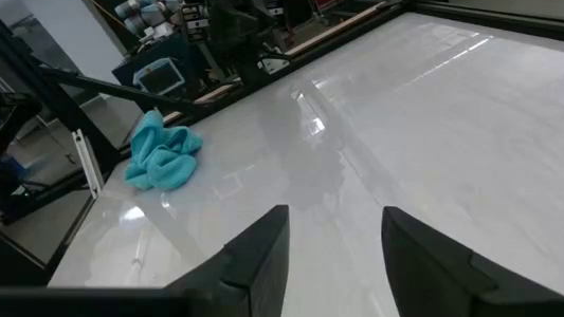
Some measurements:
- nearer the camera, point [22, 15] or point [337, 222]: point [337, 222]
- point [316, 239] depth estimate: 32.0 cm
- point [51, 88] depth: 66.3 cm
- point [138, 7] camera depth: 229.4 cm
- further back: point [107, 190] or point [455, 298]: point [107, 190]
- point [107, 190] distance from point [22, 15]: 443.1 cm
